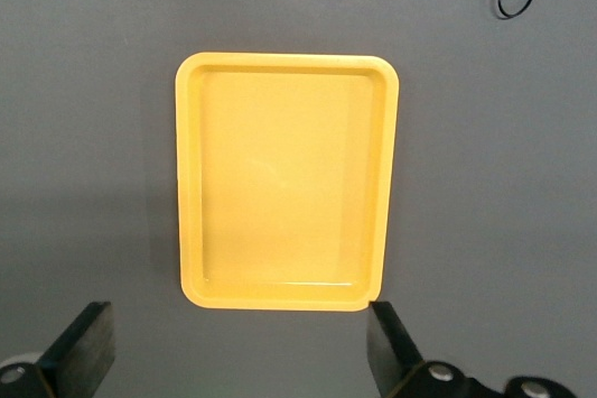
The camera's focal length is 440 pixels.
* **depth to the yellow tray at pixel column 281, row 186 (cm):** 56.8
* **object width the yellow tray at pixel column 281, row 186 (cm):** 26.5
